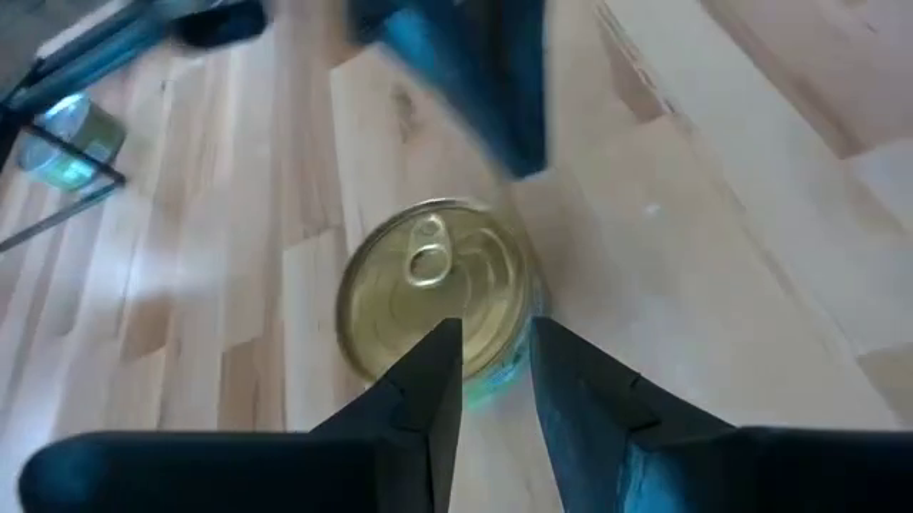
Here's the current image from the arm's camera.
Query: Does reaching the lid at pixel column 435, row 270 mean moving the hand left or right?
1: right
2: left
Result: 2
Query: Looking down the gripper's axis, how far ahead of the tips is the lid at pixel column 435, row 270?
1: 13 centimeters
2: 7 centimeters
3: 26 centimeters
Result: 2
